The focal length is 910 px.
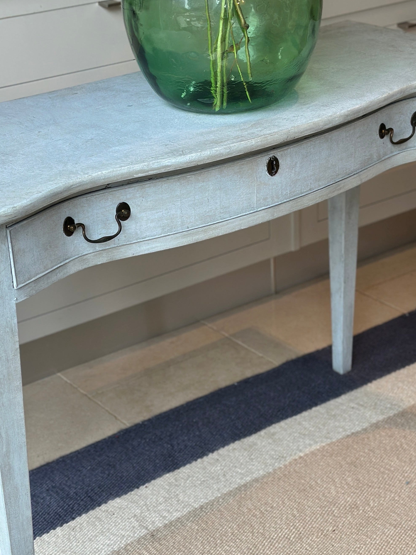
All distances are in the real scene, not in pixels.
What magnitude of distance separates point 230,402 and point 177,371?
0.18 m

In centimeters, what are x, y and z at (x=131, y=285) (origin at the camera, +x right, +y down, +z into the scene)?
(-17, 2, 202)

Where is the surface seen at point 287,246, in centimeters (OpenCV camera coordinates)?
(20, -8, 227)

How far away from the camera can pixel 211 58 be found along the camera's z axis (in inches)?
47.1

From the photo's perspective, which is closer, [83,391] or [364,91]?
[364,91]

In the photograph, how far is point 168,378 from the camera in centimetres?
201

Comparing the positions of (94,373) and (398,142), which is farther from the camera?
(94,373)

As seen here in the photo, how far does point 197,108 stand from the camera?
1263 millimetres

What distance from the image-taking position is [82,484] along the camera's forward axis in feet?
5.51

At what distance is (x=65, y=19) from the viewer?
173cm

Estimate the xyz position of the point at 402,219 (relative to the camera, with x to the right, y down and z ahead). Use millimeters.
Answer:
(556, -166, 2584)

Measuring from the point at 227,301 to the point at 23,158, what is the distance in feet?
3.97

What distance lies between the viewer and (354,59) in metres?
1.46

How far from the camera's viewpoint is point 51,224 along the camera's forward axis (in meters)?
1.08

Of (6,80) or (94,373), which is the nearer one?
(6,80)

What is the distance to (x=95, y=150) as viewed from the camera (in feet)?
3.78

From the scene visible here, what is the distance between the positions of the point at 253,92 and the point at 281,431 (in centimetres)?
79

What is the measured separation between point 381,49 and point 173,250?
0.73 meters

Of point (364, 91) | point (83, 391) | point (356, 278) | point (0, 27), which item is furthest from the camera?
point (356, 278)

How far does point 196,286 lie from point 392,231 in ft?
2.20

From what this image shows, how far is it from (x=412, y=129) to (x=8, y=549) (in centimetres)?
86

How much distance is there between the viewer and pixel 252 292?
234cm

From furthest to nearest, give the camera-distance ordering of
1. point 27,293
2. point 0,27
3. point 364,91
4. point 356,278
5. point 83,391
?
point 356,278 → point 83,391 → point 0,27 → point 364,91 → point 27,293
